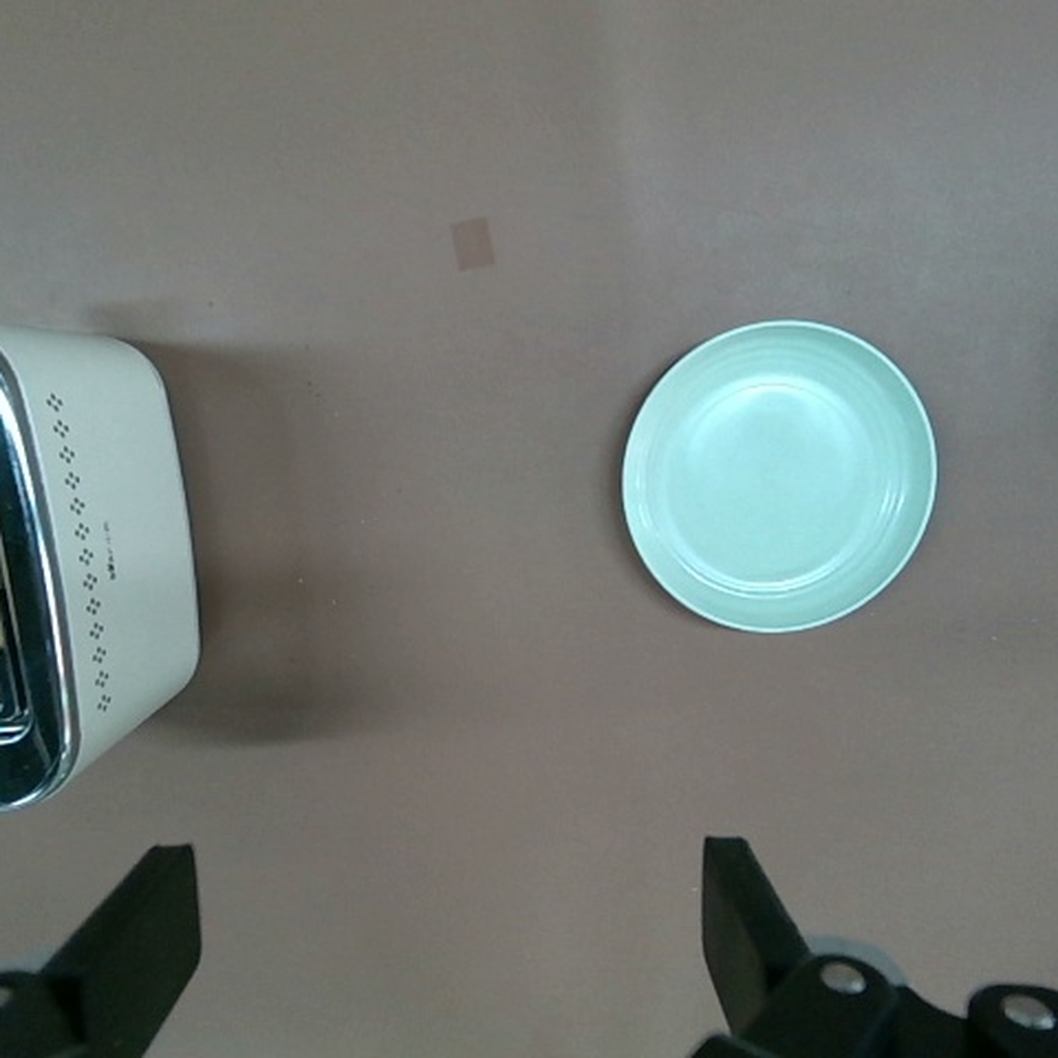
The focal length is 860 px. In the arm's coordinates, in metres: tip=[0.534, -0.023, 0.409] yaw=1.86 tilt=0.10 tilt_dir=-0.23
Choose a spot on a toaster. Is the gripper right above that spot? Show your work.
Toaster: at (54, 417)
Going straight down, the gripper lands at: (525, 523)
Error right in the image ≈ -0.231 m
Error up in the image ≈ 0.080 m
Image right, in the arm's axes = (cos(yaw), sin(yaw)) = (cos(1.86), sin(1.86)) = (-0.285, 0.958)
Image up, in the arm's axes = (-sin(yaw), cos(yaw)) = (-0.958, -0.285)
Move = error right × image right + error up × image up = -0.231 × (-0.285, 0.958) + 0.080 × (-0.958, -0.285) = (-0.011, -0.244) m
New position = tip + move = (0.534, -0.023) + (-0.011, -0.244) = (0.523, -0.267) m
Length of the move = √((-0.011)² + (-0.244)²) = 0.244 m
Lined up (within 0.02 m)? 0.244 ≥ 0.02, so no
